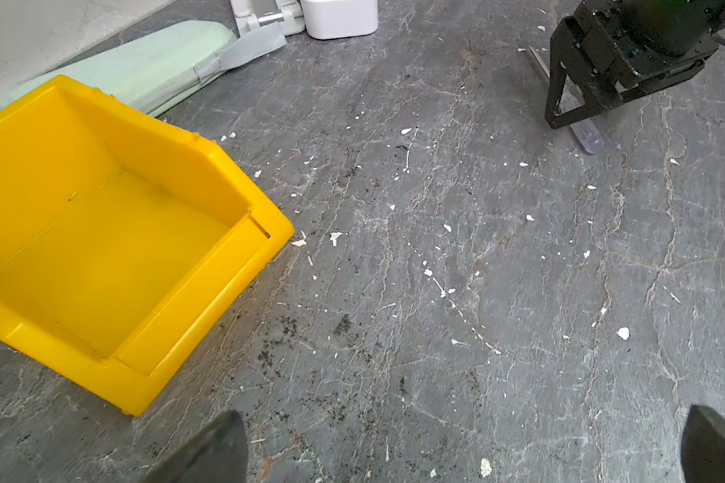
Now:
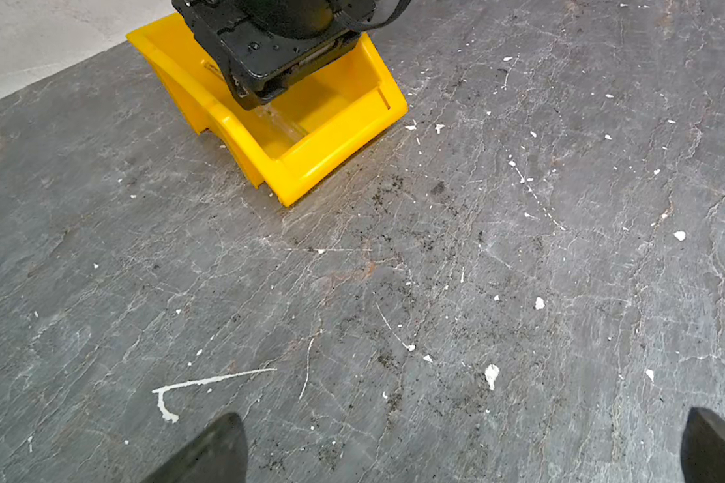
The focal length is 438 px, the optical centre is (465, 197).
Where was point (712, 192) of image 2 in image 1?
[646, 270]
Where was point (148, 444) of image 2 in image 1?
out of view
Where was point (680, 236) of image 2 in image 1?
[624, 334]
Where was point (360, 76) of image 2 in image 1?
[220, 200]
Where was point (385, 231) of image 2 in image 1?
[280, 406]
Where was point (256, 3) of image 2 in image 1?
moved
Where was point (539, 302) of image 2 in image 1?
[485, 466]
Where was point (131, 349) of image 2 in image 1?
out of view
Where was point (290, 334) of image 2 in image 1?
out of view
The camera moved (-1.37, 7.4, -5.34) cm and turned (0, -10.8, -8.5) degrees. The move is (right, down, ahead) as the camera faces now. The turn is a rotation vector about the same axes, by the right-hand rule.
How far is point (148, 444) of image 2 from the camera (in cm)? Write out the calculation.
Same point in image 1: out of view, so can't triangulate
Estimated depth ≈ 23.9 cm
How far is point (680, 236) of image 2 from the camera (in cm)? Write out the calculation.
Same point in image 1: (624, 334)
Lens distortion: small, but non-square pixels can throw off triangulation
Estimated depth ≈ 31.0 cm
